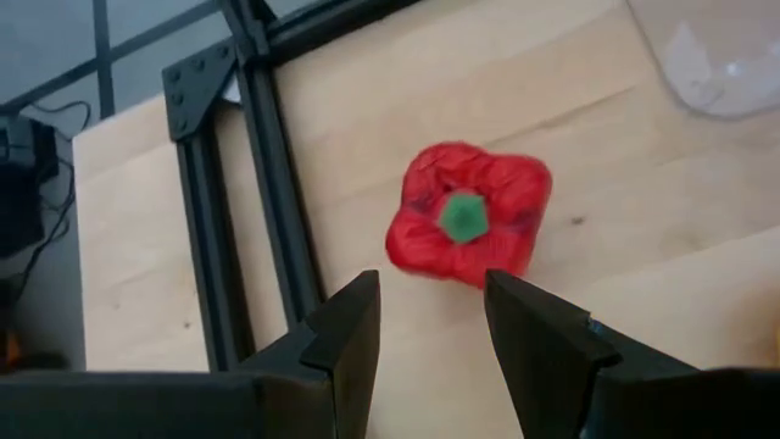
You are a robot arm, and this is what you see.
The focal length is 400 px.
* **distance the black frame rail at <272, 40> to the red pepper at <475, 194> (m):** 0.198
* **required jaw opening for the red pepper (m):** 0.058
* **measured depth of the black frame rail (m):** 0.273
